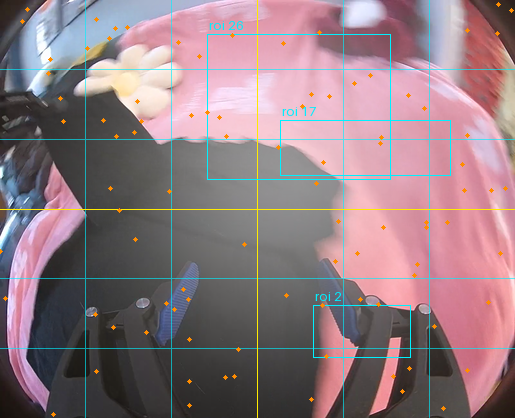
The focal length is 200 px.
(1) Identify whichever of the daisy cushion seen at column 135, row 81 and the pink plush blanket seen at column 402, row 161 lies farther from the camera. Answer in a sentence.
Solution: Of the daisy cushion seen at column 135, row 81 and the pink plush blanket seen at column 402, row 161, the one sitting further away is the daisy cushion.
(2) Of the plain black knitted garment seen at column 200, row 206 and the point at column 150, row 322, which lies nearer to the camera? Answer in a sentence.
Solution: Checking the plain black knitted garment seen at column 200, row 206 against the point at column 150, row 322, the one with less depth is the point at column 150, row 322.
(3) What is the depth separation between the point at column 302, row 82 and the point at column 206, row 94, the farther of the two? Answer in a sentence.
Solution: The camera's distance to the point at column 206, row 94 is greater than its distance to the point at column 302, row 82 by 3.6 inches.
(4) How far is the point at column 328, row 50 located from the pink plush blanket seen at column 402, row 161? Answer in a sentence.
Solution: The point at column 328, row 50 and the pink plush blanket seen at column 402, row 161 sit about 23.5 inches from each other.
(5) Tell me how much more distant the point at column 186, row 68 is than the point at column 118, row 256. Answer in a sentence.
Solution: The point at column 186, row 68 is farther from the camera than the point at column 118, row 256 by 18.5 inches.
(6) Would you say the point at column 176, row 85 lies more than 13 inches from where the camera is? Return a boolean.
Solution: True
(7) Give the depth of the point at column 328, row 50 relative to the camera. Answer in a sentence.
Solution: Looking through the camera, the point at column 328, row 50 is about 21.8 inches away.
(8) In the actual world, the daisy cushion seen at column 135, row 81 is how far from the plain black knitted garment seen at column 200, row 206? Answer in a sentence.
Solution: Measured point to point, the daisy cushion seen at column 135, row 81 and the plain black knitted garment seen at column 200, row 206 are 32.3 inches apart.
